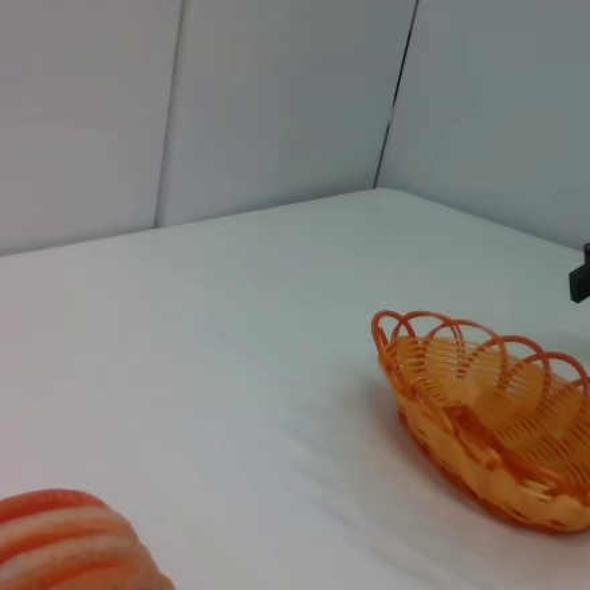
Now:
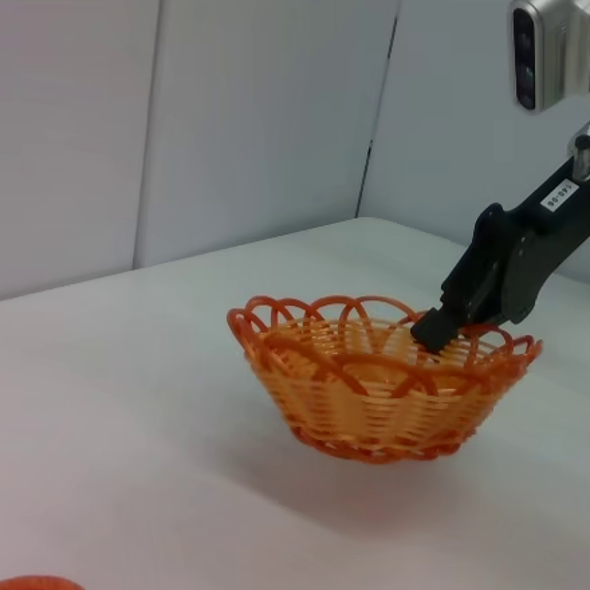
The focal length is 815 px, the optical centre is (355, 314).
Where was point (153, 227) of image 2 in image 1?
[175, 188]
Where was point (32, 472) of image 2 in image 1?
[57, 409]
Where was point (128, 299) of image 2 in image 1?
[149, 256]
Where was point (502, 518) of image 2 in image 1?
hidden
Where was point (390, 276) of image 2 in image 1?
[406, 246]
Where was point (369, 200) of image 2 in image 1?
[389, 173]
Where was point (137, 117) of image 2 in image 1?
[163, 78]
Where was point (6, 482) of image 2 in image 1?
[31, 416]
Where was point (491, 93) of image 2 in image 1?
[513, 67]
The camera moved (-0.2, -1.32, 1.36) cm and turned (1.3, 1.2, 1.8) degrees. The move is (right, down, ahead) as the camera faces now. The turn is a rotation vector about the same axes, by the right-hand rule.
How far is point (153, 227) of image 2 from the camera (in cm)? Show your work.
Same point in image 1: (175, 188)
Lens distortion: small
Corrected for the turn = (175, 188) rotated by (-1.3, -1.2, -1.8) degrees = (154, 212)
Parallax in y = 212 - 227 = -15 px
Pixels from centre = 212 - 314 = -102 px
Depth = (focal length * move down - pixels from centre * move ahead) / parallax = (815 * (-1.32) - (-102) * 1.36) / (-15) = (-1075.8 - (-138.72)) / (-15) = -937.08 / (-15) = 62.5 cm
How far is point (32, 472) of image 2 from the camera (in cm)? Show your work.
Same point in image 1: (57, 409)
Lens distortion: small
Corrected for the turn = (57, 409) rotated by (-1.3, -1.2, -1.8) degrees = (40, 438)
Parallax in y = 438 - 472 = -34 px
Pixels from centre = 438 - 314 = 124 px
Depth = (focal length * move down - pixels from centre * move ahead) / parallax = (815 * (-1.32) - 124 * 1.36) / (-34) = (-1075.8 - 168.64) / (-34) = -1244.44 / (-34) = 36.6 cm
